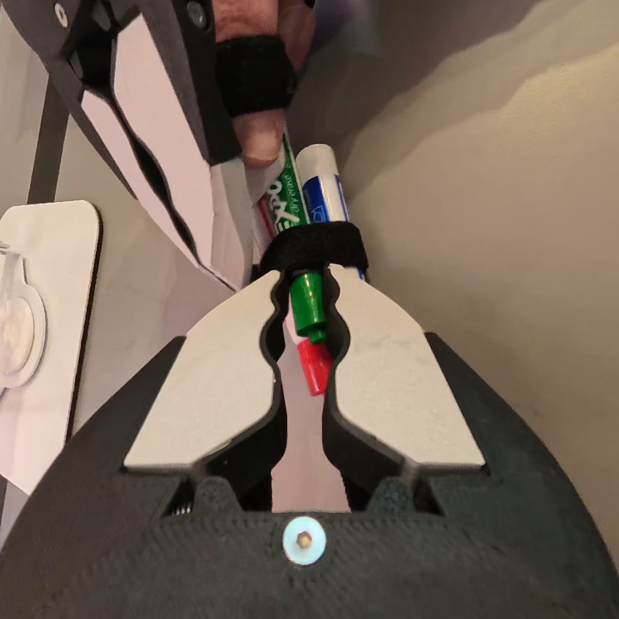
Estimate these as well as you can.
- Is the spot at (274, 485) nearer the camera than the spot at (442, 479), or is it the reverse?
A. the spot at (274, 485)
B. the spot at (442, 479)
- B
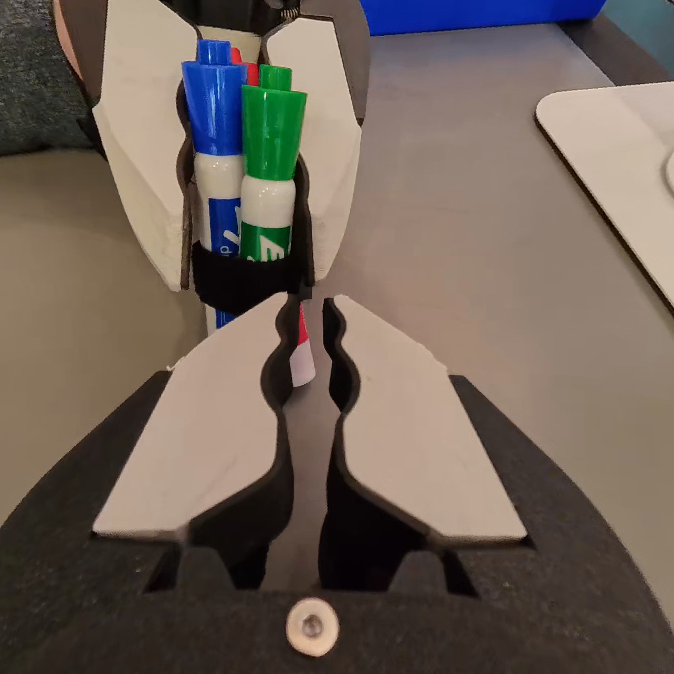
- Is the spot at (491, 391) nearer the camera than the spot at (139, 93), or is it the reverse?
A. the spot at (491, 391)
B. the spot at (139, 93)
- B
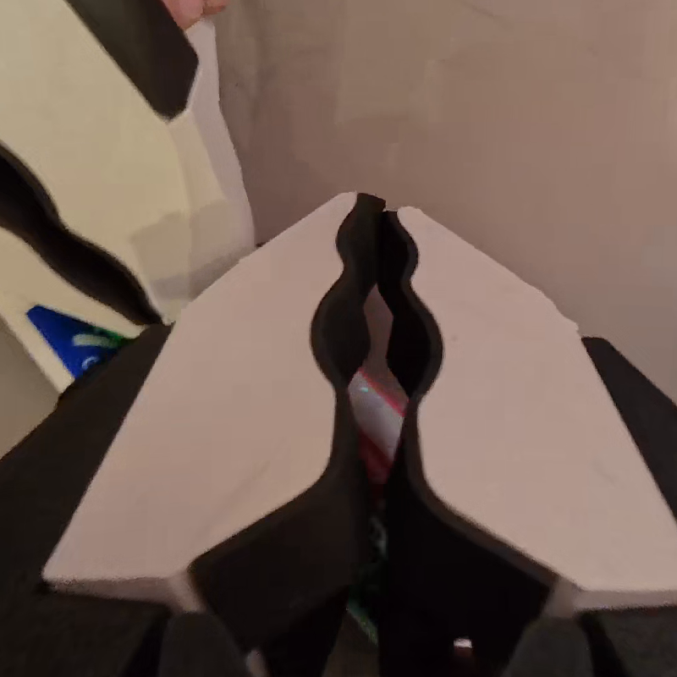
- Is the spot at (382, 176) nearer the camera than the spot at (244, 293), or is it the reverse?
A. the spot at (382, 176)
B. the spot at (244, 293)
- B
